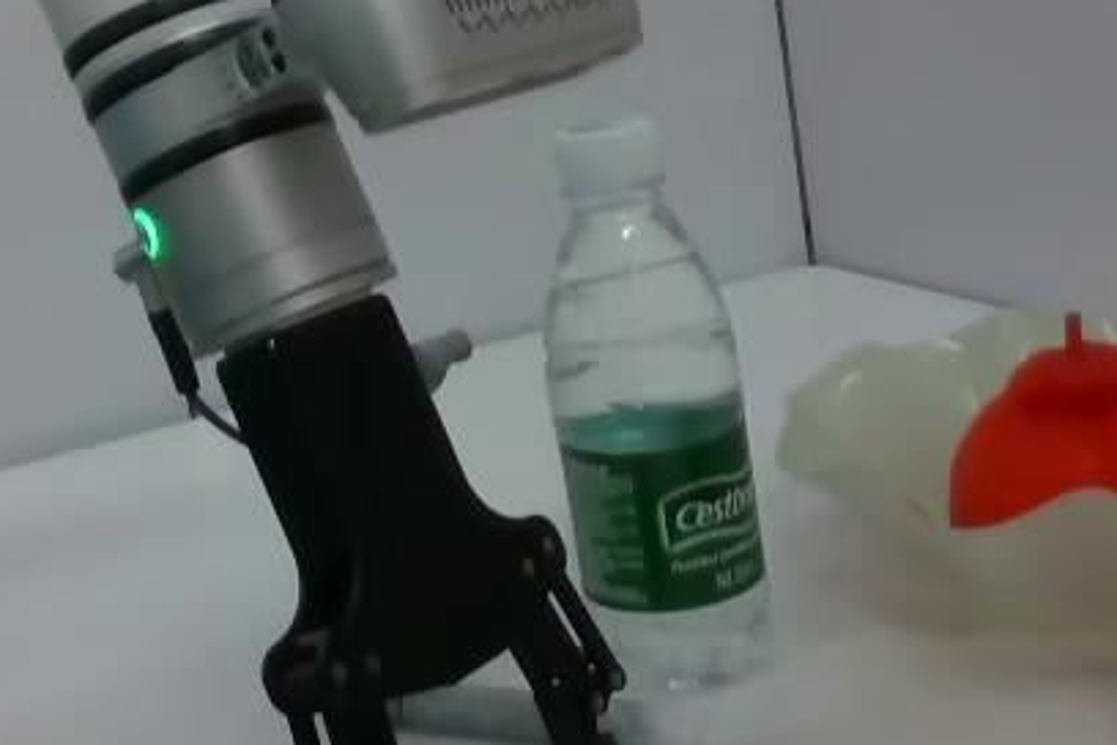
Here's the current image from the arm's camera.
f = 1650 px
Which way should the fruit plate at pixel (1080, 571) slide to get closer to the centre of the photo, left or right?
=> left
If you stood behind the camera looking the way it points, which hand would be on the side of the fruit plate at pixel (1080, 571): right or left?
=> right
